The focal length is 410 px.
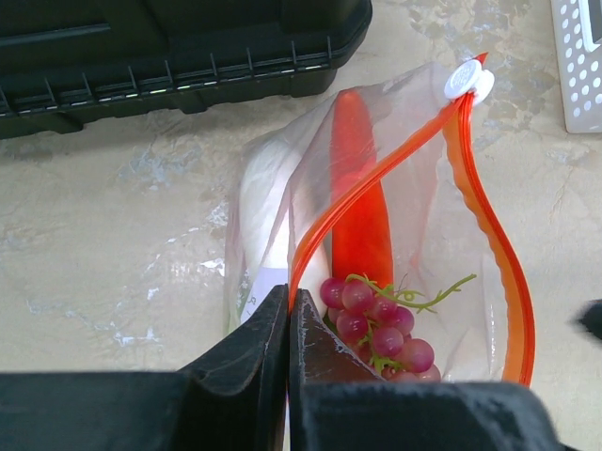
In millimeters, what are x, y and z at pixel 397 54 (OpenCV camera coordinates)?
(97, -171, 402)

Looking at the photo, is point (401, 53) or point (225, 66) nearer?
point (225, 66)

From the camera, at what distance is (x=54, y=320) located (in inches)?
14.76

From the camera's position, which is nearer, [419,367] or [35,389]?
[35,389]

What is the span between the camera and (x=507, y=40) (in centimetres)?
40.4

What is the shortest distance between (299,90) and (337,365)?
33.0 cm

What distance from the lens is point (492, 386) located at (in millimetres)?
32

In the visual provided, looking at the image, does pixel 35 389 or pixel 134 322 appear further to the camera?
pixel 134 322

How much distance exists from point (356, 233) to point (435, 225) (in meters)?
0.164

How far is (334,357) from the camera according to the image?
0.083m

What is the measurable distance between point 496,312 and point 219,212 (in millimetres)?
277

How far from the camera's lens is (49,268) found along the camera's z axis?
0.379 m

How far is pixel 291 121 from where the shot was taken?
15.51 inches

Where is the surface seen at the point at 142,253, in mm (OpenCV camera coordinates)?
(-147, 26, 381)

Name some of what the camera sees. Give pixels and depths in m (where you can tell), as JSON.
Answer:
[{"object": "bag", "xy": [435, 216], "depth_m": 0.387}, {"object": "white label", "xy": [264, 285]}, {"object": "toolbox", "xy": [97, 56], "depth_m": 0.263}, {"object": "zipper", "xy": [496, 236]}]

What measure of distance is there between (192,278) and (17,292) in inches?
6.32

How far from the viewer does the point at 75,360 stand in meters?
0.372

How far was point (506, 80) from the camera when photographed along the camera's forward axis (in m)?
0.400
